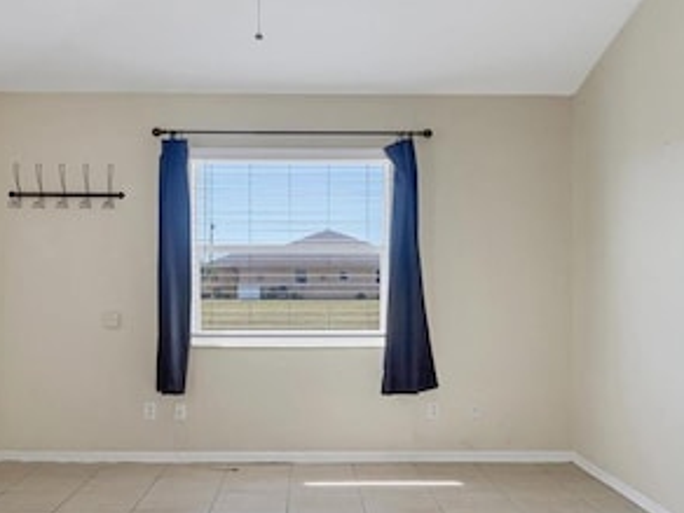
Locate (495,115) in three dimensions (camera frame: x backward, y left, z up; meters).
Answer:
(-5.21, -1.02, 0.94)

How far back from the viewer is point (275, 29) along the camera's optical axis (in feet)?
14.3

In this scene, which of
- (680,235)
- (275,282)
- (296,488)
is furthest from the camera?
(275,282)

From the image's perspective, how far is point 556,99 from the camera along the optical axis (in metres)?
5.25

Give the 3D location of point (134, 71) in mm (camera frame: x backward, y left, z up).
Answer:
(-4808, 1303, 1155)

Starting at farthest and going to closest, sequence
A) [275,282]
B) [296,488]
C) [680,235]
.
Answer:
[275,282]
[296,488]
[680,235]

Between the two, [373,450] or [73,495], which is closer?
[73,495]

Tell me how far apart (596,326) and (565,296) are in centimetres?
44

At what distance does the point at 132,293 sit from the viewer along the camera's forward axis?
5068 millimetres

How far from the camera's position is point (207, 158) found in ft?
17.0

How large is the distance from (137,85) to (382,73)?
1.60 metres

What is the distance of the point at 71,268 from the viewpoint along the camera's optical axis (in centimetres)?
506

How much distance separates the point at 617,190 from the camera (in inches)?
178

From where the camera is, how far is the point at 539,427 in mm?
5175

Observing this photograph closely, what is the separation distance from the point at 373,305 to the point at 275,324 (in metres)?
0.69

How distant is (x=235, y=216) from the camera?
5.28m

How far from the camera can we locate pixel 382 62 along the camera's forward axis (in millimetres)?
4738

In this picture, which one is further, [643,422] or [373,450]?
[373,450]

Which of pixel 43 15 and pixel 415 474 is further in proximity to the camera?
pixel 415 474

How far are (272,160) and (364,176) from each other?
2.09 ft

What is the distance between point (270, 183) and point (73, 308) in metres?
1.55

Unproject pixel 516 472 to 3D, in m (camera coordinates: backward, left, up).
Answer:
(-4.91, -1.11, -1.38)

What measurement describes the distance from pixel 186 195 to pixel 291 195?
725 mm
